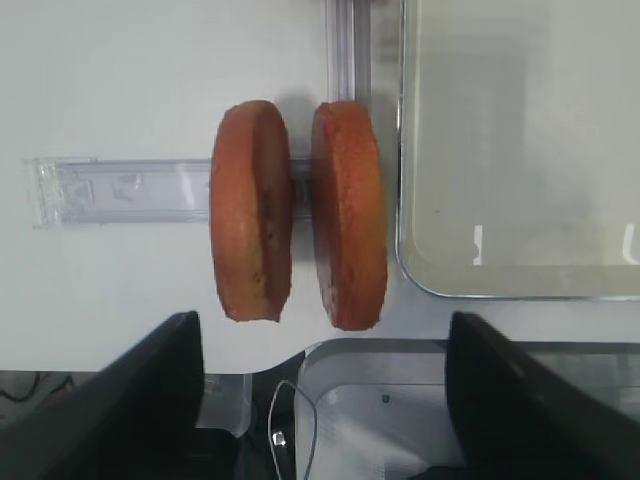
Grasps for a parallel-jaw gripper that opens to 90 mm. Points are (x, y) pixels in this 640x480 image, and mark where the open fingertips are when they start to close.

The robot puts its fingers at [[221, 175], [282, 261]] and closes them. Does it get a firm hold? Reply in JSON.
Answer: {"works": false, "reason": "too_narrow"}

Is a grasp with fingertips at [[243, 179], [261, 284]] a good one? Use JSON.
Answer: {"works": false, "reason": "too_narrow"}

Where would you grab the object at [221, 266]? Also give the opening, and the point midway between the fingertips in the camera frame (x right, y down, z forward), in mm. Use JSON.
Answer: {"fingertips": [[200, 221], [304, 217]], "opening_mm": 42, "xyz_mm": [-28, 1, 197]}

